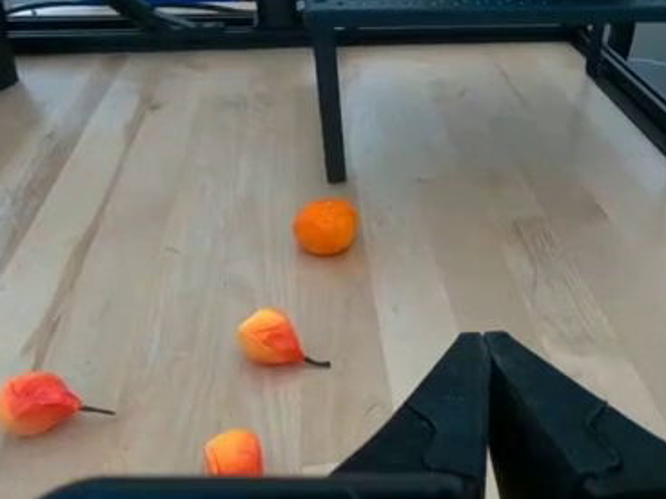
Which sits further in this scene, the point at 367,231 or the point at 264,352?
the point at 367,231

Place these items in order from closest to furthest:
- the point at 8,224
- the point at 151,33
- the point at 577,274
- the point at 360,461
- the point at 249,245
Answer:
the point at 360,461
the point at 577,274
the point at 249,245
the point at 8,224
the point at 151,33

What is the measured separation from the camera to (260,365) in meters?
0.336

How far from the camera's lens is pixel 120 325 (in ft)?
1.208

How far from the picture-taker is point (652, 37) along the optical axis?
2.445 m

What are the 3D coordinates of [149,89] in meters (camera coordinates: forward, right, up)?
(0.634, -0.183, 0.163)

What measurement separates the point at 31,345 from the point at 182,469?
131 millimetres

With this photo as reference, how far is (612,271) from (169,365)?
286mm

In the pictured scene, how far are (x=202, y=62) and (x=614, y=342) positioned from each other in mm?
545

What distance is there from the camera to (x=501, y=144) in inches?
20.46

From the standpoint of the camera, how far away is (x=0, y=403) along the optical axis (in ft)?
0.992

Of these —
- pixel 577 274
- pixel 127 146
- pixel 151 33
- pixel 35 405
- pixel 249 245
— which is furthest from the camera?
pixel 151 33

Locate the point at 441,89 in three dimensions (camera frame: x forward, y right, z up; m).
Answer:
(0.616, 0.117, 0.170)

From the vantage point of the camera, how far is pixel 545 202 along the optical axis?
444 millimetres

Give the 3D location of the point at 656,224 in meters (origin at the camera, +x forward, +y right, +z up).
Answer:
(0.415, 0.246, 0.020)

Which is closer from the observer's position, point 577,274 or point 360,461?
point 360,461

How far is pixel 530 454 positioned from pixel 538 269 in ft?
1.097

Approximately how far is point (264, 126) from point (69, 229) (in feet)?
0.645

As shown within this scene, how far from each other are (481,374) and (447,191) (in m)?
0.392

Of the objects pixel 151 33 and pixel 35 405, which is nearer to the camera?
pixel 35 405

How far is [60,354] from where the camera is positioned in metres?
0.353

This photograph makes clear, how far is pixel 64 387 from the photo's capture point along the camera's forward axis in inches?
12.26

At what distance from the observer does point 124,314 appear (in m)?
0.375
